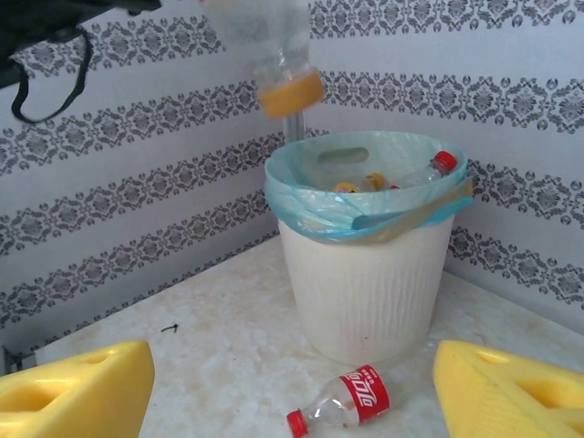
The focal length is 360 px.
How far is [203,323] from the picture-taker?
66.7 cm

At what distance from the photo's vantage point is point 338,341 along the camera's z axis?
530mm

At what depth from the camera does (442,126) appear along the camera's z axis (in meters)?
0.630

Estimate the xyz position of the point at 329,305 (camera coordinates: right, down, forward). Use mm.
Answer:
(52, 114, 496)

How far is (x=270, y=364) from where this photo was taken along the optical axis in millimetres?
570

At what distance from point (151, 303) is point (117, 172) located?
0.272m

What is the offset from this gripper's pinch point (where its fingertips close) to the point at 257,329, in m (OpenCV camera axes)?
(-0.062, 0.155, 0.546)

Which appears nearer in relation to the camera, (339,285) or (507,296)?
(339,285)

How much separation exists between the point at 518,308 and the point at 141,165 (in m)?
0.753

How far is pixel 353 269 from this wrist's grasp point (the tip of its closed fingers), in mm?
357

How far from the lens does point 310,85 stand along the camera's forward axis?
212 mm

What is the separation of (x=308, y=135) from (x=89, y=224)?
53.7 centimetres

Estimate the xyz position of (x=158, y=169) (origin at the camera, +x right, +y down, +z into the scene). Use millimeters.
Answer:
(-279, -112, 746)

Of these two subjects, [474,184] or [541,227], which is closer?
[541,227]

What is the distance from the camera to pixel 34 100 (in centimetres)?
57.7

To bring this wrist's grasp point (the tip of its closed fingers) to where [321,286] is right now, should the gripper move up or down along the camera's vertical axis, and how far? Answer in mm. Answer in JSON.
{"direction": "down", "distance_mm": 50}

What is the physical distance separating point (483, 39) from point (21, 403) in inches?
25.53

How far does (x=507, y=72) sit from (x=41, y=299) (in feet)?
2.931

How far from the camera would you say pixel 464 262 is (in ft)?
2.280

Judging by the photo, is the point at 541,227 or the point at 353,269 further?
the point at 541,227

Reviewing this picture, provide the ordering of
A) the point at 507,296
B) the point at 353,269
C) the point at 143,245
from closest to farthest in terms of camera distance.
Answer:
the point at 353,269, the point at 507,296, the point at 143,245

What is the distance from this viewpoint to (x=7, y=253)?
24.48 inches

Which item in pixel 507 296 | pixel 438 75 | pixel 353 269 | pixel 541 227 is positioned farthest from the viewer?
pixel 507 296

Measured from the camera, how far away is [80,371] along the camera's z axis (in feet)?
0.238

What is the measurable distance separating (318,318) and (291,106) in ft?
1.262

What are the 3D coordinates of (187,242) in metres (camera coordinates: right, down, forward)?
(-0.247, 0.046, 0.848)

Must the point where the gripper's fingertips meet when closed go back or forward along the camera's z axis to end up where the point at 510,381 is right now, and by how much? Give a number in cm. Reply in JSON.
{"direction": "back", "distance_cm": 2.5}
